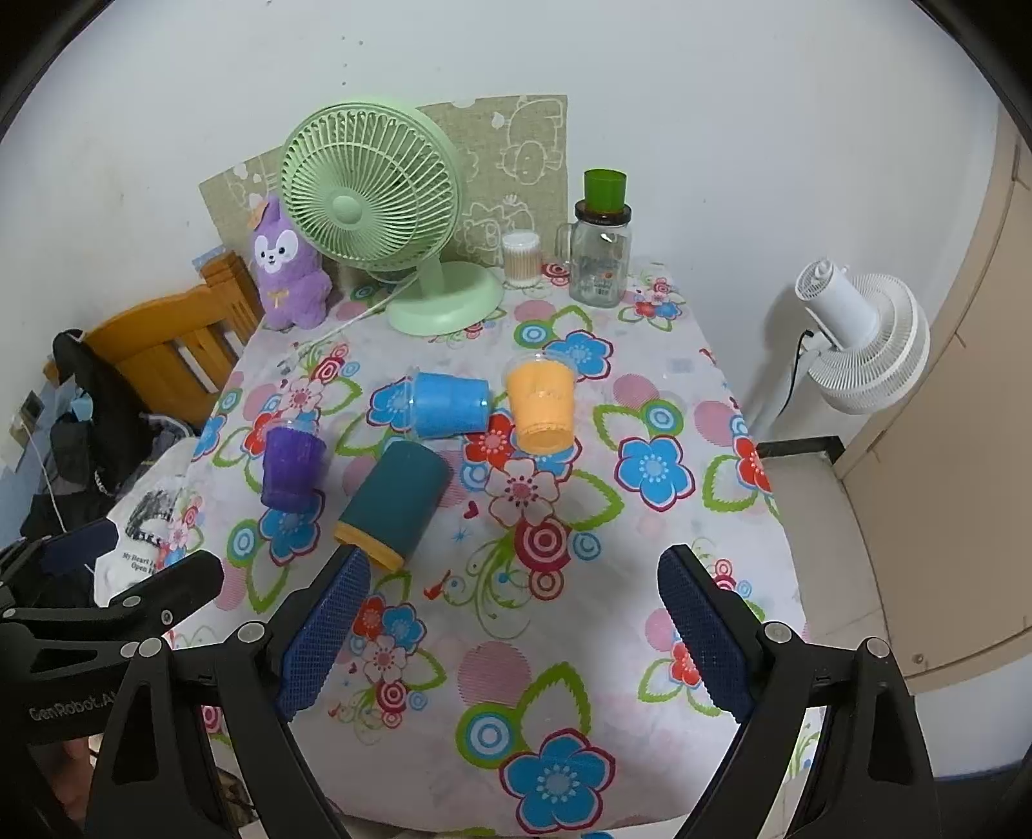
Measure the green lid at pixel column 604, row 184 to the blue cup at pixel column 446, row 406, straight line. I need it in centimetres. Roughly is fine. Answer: Roughly 32 centimetres in a straight line.
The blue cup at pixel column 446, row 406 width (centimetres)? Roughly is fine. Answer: It measures about 8 centimetres.
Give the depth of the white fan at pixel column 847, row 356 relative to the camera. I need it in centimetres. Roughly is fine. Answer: Maybe 51 centimetres.
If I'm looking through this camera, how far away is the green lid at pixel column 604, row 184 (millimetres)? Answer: Roughly 391 millimetres.
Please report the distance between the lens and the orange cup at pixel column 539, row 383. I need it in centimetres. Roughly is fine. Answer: About 36 centimetres from the camera.
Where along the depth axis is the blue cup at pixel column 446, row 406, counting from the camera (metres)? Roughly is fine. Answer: 0.37 metres from the camera.
